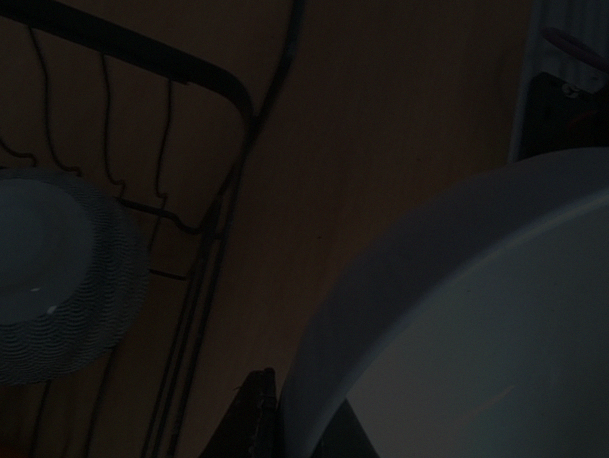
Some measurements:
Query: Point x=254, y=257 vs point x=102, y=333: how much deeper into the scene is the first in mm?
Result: 89
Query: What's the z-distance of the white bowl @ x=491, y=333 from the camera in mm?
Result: 109
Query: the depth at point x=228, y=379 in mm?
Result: 276
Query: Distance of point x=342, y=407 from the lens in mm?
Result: 71
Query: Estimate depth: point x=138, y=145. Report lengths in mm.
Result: 299
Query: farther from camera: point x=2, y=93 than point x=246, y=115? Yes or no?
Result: yes
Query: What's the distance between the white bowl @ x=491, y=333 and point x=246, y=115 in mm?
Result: 109
